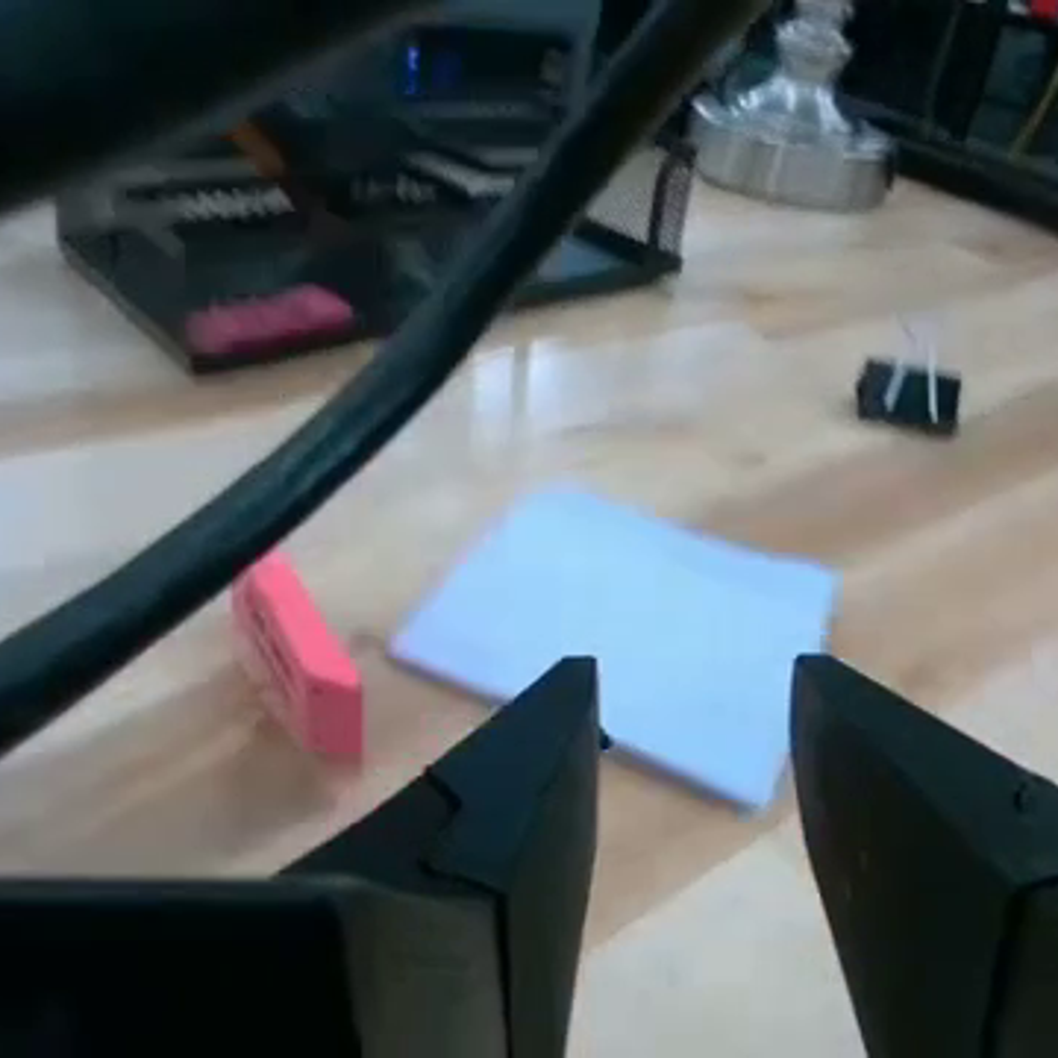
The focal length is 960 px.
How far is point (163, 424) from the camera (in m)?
0.24
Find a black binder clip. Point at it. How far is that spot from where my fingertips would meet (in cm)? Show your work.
Where the fingertips would meet: pixel (702, 704), depth ≈ 11.0 cm
Black binder clip: pixel (906, 395), depth ≈ 31.7 cm
Ahead = object depth − fingertip depth = 31.7 − 11.0 = 20.7 cm
Right of the fingertips ≈ 8.7 cm
Down from the fingertips ≈ -6.7 cm
Total distance = √(ahead² + right² + down²) = √(20.7² + 8.7² + (-6.7)²) = 23.4 cm
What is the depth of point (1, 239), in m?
0.32
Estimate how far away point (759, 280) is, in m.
0.42
